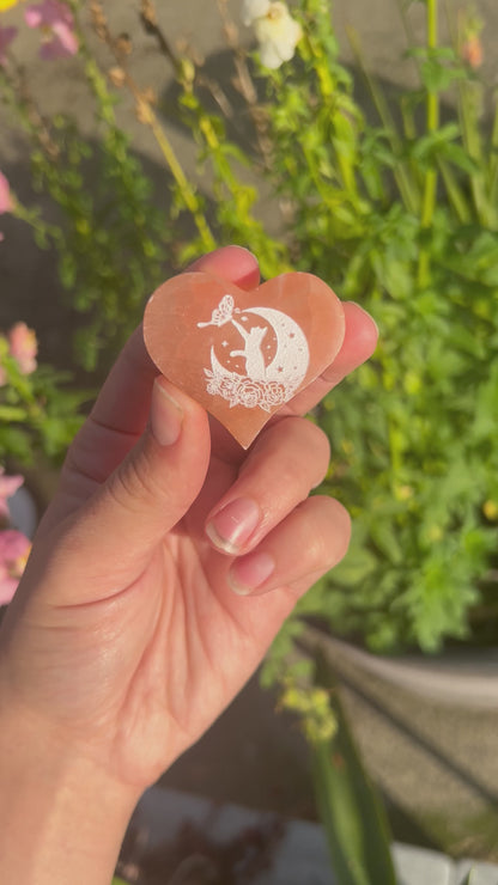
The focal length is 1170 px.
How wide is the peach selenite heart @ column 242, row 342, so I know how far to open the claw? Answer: Approximately 4.9 cm.
